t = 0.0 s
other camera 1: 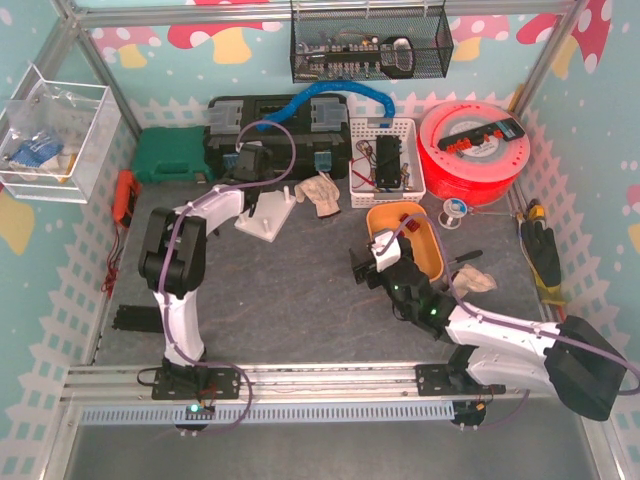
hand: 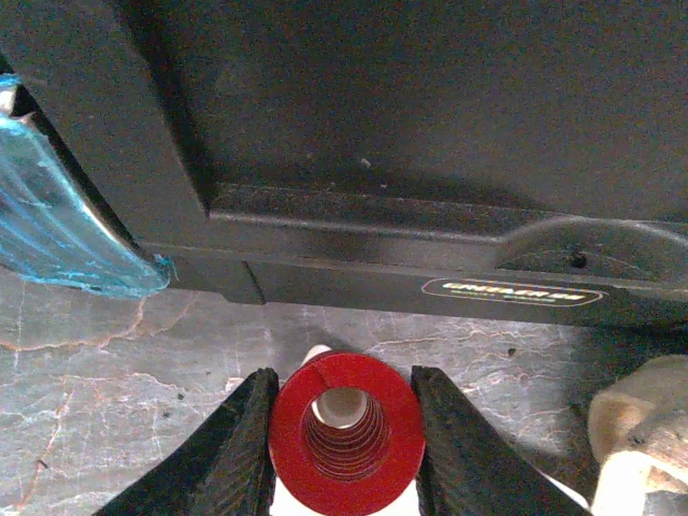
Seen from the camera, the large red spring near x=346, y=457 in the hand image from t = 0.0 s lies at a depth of 3.9 in.
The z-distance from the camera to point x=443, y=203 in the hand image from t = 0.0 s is 3.3 in.
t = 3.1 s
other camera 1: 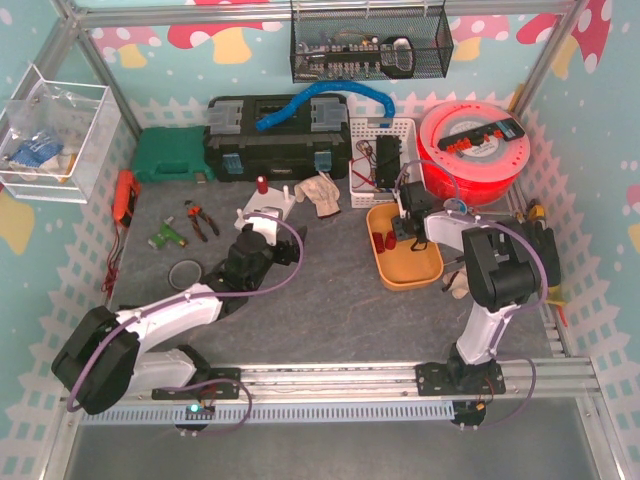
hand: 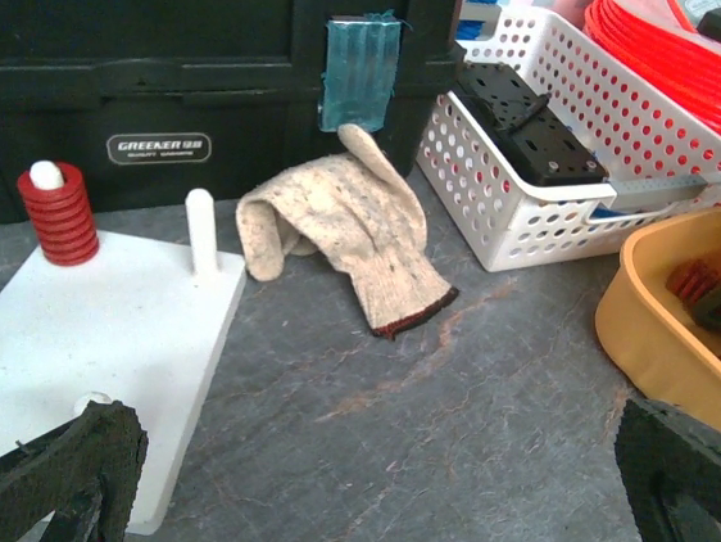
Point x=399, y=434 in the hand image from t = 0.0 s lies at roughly 3.4 in from the camera.
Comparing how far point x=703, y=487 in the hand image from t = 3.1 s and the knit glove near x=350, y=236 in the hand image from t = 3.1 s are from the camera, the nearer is point x=703, y=487 in the hand image from t = 3.1 s.
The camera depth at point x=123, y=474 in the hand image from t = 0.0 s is 6.4 in.
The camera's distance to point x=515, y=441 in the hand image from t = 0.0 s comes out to 6.8 in.
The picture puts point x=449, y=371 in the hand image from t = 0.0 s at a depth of 7.2 in.
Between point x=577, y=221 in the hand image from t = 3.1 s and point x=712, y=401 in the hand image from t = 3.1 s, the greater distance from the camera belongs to point x=577, y=221 in the hand image from t = 3.1 s.
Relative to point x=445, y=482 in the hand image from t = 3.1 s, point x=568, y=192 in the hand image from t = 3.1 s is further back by 1.8 in.
